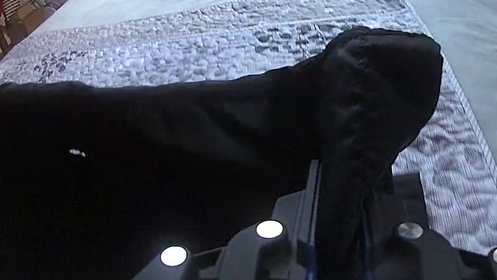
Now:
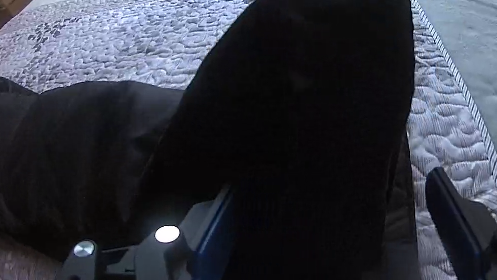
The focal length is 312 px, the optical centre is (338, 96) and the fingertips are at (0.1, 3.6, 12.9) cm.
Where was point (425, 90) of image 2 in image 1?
[452, 176]
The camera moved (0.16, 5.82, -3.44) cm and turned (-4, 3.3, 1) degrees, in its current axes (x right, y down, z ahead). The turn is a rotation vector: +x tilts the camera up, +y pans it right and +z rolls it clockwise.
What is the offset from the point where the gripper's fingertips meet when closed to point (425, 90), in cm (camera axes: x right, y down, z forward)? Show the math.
In image 1: (452, 176)
Lens distortion: too large to triangulate
Depth by eye: about 31.2 cm
Right of the camera: about 9.0 cm
Down from the camera: about -0.7 cm
From the fingertips = (right, down, depth) - fingertips = (9.0, -0.7, 31.2) - (0.1, 3.6, 12.9) = (8.9, -4.3, 18.3) cm
Between the fingers? no
